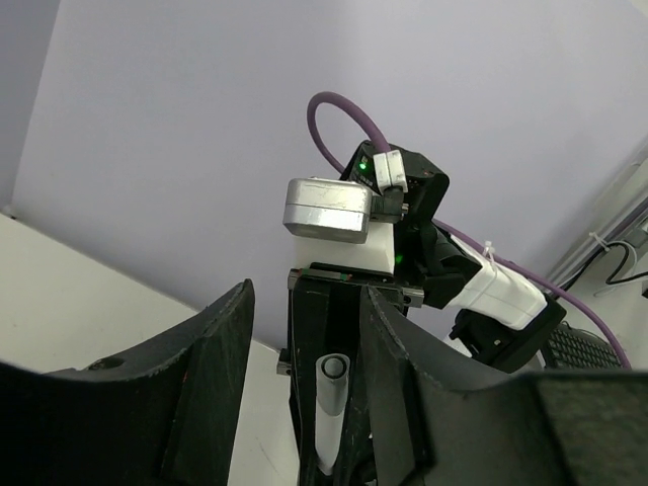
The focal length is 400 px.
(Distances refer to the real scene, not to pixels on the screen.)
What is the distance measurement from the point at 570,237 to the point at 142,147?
0.848m

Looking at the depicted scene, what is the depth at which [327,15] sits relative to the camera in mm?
639

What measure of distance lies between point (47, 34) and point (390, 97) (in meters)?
0.590

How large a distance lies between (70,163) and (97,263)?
20.1cm

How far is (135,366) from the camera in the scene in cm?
7.1

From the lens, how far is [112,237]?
0.821m

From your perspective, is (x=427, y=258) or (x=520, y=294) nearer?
(x=427, y=258)

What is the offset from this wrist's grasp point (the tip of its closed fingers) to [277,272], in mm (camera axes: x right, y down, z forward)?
(-88, 40, 690)

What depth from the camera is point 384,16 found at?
2.088ft

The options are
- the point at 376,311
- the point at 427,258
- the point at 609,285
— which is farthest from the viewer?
the point at 609,285

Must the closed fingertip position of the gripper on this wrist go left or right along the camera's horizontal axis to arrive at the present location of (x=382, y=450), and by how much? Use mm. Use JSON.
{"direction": "right", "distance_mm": 20}

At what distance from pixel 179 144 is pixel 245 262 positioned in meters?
0.266

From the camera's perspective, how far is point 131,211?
31.32 inches

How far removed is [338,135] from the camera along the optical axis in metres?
0.708

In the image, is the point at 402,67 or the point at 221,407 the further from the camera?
the point at 402,67

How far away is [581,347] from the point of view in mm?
793

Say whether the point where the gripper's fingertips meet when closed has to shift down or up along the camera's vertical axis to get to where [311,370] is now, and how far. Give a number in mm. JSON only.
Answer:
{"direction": "down", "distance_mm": 52}

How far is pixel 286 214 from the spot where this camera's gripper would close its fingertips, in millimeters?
55

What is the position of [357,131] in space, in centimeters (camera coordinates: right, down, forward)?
(6.3, -20.4, 70.4)

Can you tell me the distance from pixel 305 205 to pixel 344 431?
123 millimetres

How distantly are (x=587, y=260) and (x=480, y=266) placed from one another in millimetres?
532

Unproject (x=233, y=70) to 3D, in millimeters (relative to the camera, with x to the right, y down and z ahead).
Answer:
(-154, -302, 679)

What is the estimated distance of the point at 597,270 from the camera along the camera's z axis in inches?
29.36

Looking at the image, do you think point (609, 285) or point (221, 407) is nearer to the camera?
point (221, 407)

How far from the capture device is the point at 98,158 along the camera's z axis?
75.5 cm

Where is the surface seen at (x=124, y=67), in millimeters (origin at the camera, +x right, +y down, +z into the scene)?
(-347, -312, 685)

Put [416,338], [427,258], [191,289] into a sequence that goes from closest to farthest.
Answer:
1. [416,338]
2. [427,258]
3. [191,289]
